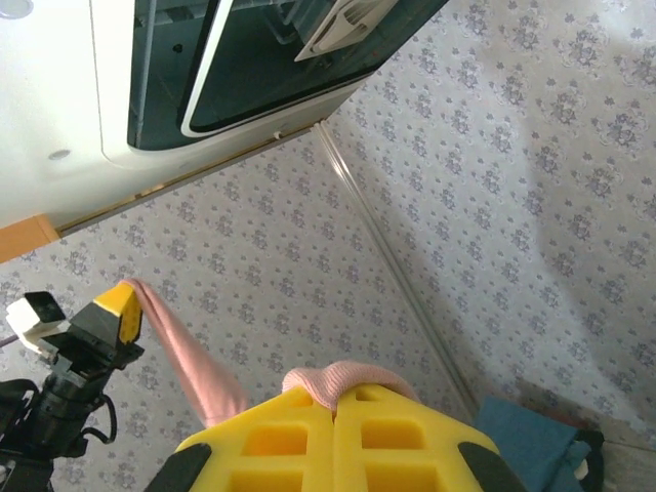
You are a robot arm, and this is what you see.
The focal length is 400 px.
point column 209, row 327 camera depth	85.5 cm
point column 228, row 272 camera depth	89.4 cm
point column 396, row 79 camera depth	81.4 cm
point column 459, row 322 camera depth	103.0 cm
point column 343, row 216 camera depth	105.4 cm
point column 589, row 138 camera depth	60.3 cm
